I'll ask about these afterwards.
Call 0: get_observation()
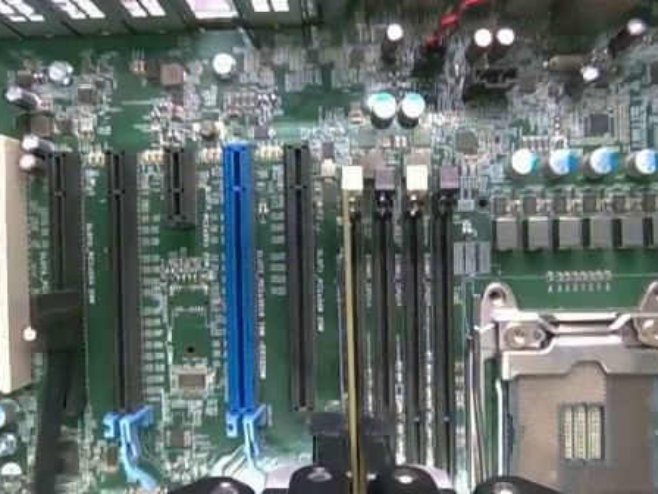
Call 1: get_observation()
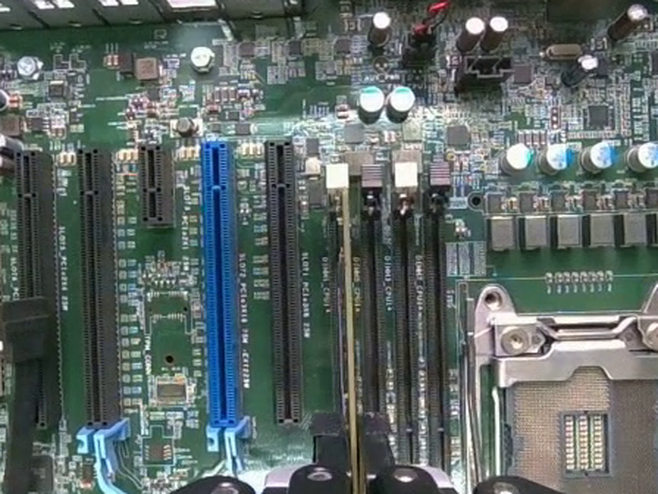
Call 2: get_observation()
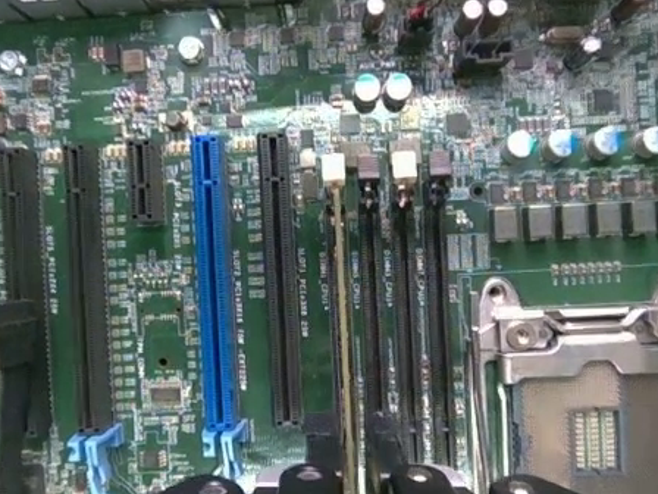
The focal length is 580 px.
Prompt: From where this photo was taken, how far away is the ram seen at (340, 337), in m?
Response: 0.181

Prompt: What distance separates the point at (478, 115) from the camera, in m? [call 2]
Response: 0.184

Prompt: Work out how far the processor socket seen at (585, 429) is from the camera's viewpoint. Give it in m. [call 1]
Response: 0.186

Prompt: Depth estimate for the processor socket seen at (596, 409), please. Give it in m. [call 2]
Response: 0.179

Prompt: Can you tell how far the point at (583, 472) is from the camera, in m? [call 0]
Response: 0.197

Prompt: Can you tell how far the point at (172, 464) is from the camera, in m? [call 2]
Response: 0.185

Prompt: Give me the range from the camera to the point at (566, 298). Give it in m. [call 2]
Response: 0.182

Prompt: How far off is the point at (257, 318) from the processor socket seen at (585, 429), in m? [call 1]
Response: 0.113

